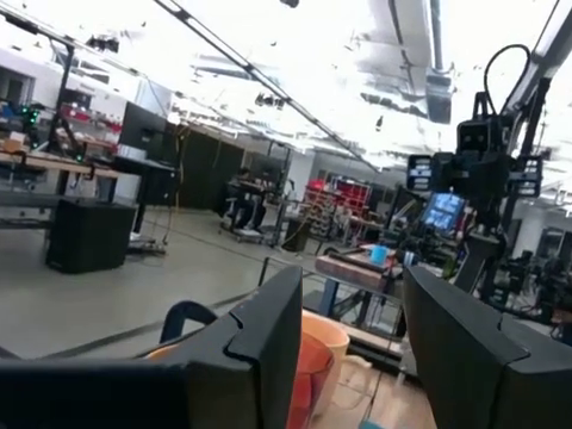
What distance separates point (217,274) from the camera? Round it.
Around 15 feet.
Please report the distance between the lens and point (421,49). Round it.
Around 14 feet.
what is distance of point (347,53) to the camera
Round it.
Around 16 feet.
